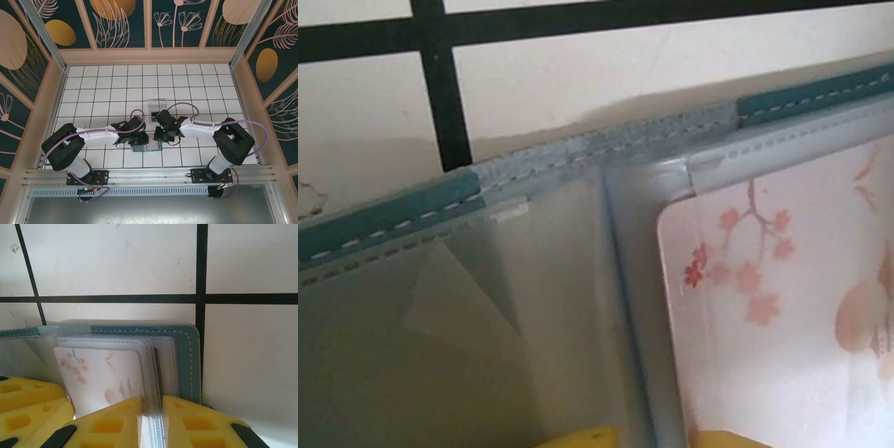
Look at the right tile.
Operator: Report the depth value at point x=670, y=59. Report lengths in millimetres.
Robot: 91
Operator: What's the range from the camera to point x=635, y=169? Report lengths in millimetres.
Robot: 83
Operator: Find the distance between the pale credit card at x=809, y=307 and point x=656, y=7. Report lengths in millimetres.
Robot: 51
